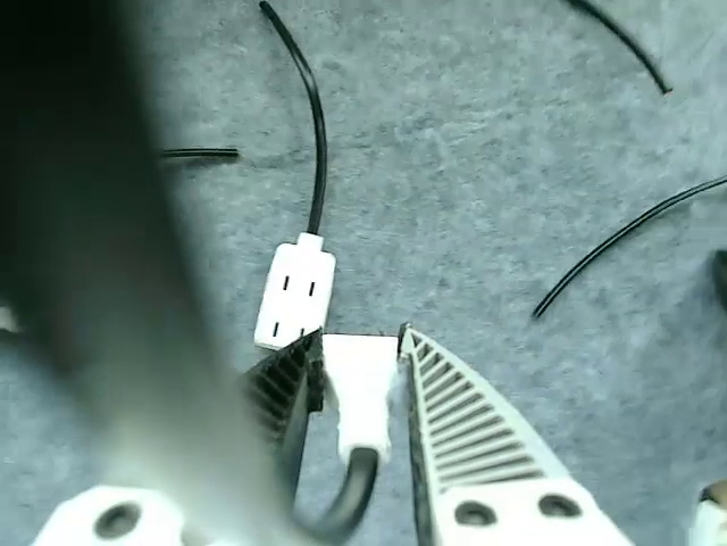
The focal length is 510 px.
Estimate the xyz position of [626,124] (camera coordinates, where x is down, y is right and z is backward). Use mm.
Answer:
(-77, 135, -264)

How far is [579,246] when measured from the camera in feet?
0.854

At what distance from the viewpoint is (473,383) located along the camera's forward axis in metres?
0.107

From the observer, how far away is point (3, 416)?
247 millimetres

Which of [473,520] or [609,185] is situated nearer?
[473,520]

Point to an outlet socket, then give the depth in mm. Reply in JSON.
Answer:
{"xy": [297, 294], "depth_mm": 234}

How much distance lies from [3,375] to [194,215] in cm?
11.9

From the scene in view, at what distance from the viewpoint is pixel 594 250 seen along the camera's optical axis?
0.848 feet

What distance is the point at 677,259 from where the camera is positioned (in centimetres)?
26.2

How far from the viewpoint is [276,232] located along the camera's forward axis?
0.254m

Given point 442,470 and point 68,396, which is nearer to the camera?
point 442,470

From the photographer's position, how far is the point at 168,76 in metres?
0.254

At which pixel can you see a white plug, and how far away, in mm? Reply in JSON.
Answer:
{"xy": [361, 398], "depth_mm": 118}

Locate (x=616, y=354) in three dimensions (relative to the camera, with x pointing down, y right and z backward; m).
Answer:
(0.040, 0.127, -0.259)

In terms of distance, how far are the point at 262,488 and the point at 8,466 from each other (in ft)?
0.774

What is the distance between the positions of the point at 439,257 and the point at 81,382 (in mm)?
185

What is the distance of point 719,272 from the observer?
0.263 metres

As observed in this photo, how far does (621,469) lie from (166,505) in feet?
0.817
